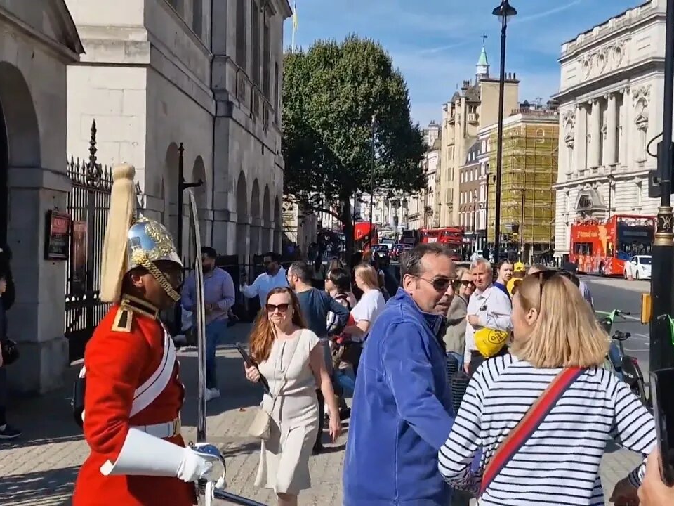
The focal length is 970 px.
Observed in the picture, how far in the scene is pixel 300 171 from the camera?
53.2 meters

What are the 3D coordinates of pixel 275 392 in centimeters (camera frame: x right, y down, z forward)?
(-37, 85, 595)

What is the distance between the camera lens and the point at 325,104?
51983 millimetres

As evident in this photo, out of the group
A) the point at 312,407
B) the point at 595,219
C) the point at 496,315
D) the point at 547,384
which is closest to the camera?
the point at 547,384

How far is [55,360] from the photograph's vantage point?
11.4 meters

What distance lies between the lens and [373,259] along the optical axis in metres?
29.7

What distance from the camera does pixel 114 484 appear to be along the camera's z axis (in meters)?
3.38

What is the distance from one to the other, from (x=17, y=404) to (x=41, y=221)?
206 centimetres

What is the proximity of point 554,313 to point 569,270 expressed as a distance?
8622mm

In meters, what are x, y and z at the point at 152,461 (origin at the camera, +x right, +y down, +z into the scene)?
(-0.59, 0.67, 3.15)

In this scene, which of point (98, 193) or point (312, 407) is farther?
point (98, 193)

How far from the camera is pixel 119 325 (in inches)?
131

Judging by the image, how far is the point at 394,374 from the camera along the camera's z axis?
352 centimetres

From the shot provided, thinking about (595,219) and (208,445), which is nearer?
(208,445)

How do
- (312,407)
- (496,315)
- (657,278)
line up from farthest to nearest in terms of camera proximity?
(657,278), (496,315), (312,407)

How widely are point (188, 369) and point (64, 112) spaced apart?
13.5 feet

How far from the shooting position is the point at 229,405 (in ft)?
36.8

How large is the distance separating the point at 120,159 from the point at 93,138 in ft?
7.94

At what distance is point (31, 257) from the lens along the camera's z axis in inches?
439

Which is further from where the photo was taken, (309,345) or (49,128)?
(49,128)

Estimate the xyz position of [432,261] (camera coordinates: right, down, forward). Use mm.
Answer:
(387, 33, 3914)

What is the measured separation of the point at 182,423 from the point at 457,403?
12.6 feet

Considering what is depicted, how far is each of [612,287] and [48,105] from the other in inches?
1328
